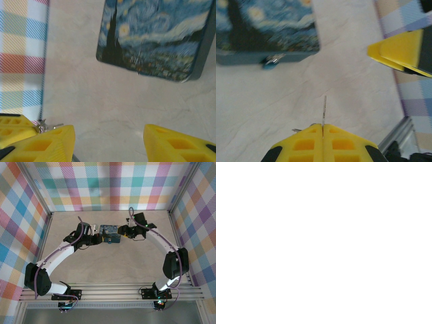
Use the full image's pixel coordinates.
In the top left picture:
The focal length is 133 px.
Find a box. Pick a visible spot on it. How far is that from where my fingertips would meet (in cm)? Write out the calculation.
Where the fingertips would meet: pixel (108, 131), depth: about 9.3 cm
Box: pixel (155, 40), depth: about 18.1 cm
Ahead = object depth - fingertip depth = 18.1 - 9.3 = 8.8 cm
Right of the fingertips: about 6.6 cm
Down from the fingertips: about -9.1 cm
Total distance = sqrt(ahead^2 + right^2 + down^2) = sqrt(8.8^2 + 6.6^2 + (-9.1)^2) = 14.3 cm
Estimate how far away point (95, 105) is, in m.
0.385
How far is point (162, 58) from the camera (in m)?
0.176
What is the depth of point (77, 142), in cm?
45.4
